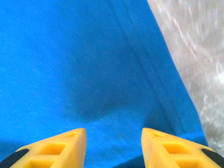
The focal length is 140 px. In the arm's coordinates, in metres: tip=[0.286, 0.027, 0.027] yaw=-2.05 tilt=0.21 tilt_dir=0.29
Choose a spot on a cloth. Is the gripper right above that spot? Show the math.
Cloth: pixel (70, 63)
Going straight down, the gripper lands at: (115, 125)
Error right in the picture: about -0.031 m
Error up in the picture: about 0.047 m
Picture right, in the arm's axes = (cos(yaw), sin(yaw)) = (cos(-2.05), sin(-2.05)) = (-0.461, -0.887)
Picture up, in the arm's axes = (-sin(yaw), cos(yaw)) = (0.887, -0.461)
Move = error right * picture right + error up * picture up = -0.031 * (-0.461, -0.887) + 0.047 * (0.887, -0.461) = (0.056, 0.006) m
Target = tip + move = (0.286, 0.027) + (0.056, 0.006) = (0.342, 0.033) m
Distance to move = sqrt(0.056^2 + 0.006^2) = 0.056 m
Lined up (within 0.02 m)? 0.056 >= 0.02, so no
